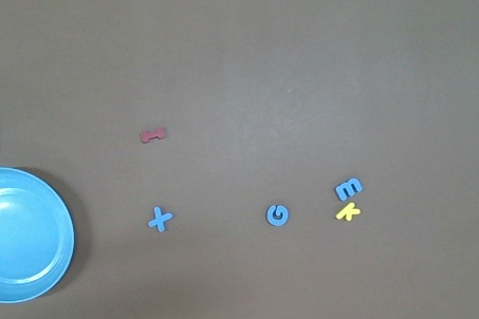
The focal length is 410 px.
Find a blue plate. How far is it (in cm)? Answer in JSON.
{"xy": [2, 225], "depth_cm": 59.9}
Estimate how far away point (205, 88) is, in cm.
59.4
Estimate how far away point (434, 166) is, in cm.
62.5
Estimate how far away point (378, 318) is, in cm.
65.1
